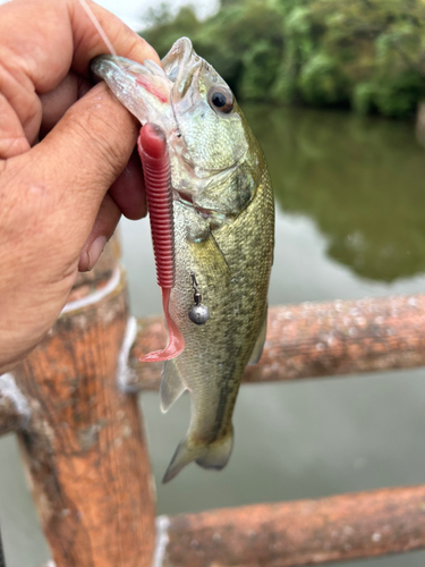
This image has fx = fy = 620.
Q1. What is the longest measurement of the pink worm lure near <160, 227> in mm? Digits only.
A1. 96

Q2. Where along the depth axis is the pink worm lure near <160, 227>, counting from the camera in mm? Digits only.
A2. 257

